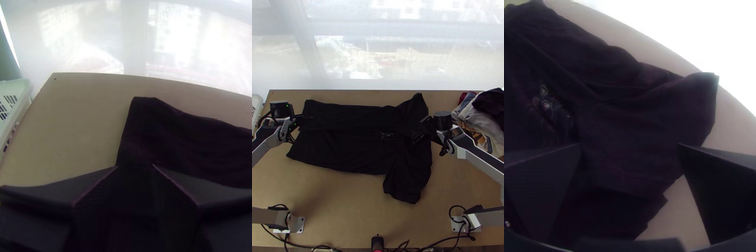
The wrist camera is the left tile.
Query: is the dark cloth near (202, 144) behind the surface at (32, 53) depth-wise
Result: No.
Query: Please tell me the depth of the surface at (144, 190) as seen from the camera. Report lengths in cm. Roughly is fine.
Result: 19 centimetres or so.
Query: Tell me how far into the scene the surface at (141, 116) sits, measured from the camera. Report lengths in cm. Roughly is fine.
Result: Its depth is about 26 centimetres.
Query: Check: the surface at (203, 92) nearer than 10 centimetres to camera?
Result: No.
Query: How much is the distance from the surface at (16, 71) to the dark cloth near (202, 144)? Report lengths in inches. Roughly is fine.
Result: My estimate is 35 inches.
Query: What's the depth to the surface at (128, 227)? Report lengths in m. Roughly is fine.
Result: 0.17 metres from the camera.
